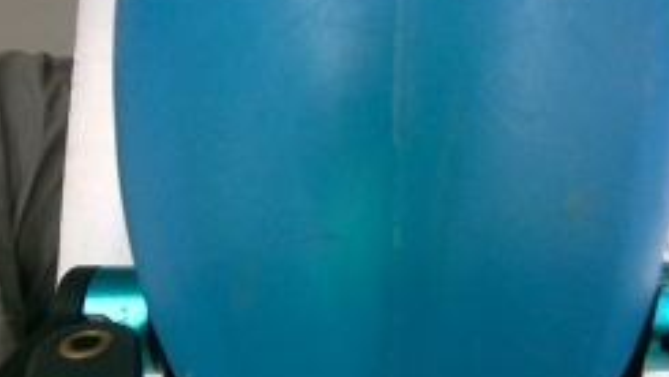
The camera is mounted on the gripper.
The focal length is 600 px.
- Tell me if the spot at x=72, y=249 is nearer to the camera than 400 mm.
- yes
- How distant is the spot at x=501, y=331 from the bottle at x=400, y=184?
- 18 mm
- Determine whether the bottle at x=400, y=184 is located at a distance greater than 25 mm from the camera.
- yes
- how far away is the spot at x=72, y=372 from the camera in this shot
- 60 mm
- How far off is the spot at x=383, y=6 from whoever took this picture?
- 48 mm
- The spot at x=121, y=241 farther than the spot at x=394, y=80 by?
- 213 mm
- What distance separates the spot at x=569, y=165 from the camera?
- 53 mm
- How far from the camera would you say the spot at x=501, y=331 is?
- 57 mm
